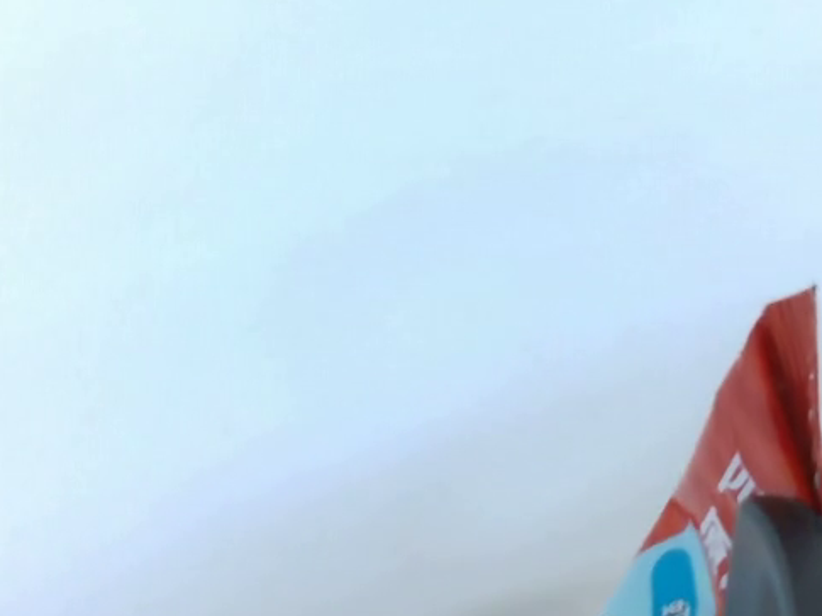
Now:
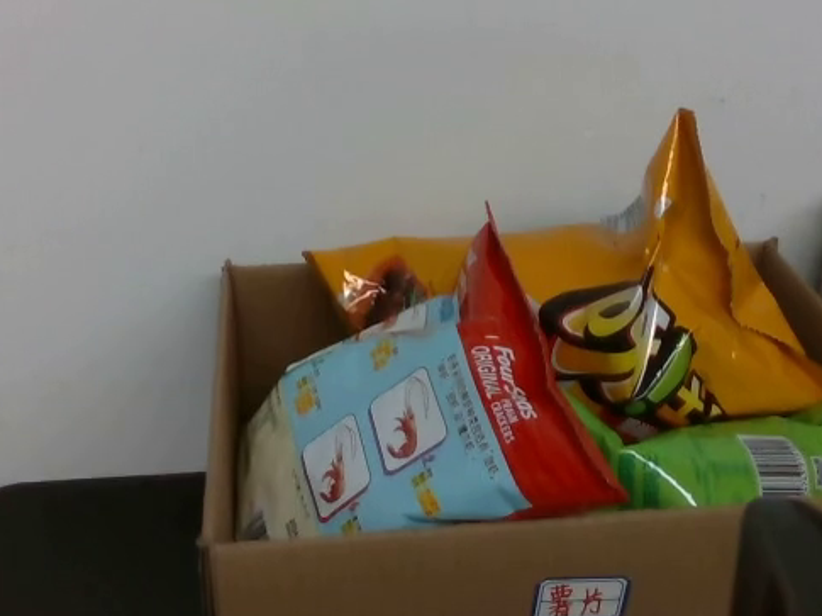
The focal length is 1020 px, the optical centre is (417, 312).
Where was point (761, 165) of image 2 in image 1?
out of view
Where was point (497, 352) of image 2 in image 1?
out of view
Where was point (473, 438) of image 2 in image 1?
out of view
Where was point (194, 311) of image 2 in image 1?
out of view
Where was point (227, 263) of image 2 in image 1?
out of view
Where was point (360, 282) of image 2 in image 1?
out of view
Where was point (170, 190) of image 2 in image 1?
out of view
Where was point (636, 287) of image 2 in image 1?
out of view
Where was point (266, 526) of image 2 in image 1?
out of view
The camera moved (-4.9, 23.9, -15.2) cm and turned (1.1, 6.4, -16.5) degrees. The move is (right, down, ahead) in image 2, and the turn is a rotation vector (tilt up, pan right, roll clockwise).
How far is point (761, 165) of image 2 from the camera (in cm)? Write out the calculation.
Same point in image 1: out of view, so can't triangulate
Depth ≈ 56.2 cm
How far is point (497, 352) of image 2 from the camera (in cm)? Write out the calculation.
Same point in image 1: out of view, so can't triangulate
Depth ≈ 39.6 cm
